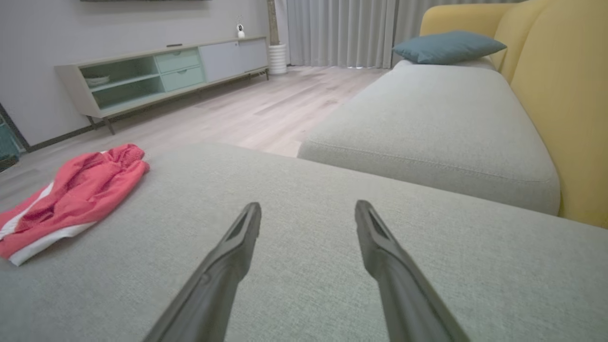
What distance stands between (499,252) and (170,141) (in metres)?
1.760

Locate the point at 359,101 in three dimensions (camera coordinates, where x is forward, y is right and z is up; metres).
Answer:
(0.749, 0.177, 0.283)

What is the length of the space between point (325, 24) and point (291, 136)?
2.846 meters

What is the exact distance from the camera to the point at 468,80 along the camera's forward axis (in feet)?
2.948

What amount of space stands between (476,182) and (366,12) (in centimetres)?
352.0

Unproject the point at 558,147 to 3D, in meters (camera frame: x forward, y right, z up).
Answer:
(0.483, 0.554, 0.092)

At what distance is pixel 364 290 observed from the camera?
0.662ft

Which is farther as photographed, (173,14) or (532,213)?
(173,14)

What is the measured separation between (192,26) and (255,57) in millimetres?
710

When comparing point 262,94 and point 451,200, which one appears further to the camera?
point 262,94

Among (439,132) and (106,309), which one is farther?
(439,132)

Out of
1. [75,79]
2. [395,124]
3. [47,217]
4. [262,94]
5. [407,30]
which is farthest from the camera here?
[407,30]

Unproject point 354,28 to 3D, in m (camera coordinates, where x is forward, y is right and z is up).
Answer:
(3.199, 0.693, 2.246)

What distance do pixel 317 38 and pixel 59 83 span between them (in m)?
3.155

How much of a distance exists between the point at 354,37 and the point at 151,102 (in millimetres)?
2779

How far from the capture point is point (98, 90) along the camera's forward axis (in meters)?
1.700

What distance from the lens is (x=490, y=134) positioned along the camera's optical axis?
49.8 cm

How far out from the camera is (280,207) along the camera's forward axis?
307 millimetres

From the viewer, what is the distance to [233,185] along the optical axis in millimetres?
363

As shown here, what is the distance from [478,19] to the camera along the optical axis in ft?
6.298

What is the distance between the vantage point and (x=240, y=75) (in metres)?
2.641

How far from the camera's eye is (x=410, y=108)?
631mm

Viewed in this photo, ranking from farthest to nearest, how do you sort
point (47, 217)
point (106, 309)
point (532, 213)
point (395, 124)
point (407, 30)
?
point (407, 30) → point (395, 124) → point (47, 217) → point (532, 213) → point (106, 309)
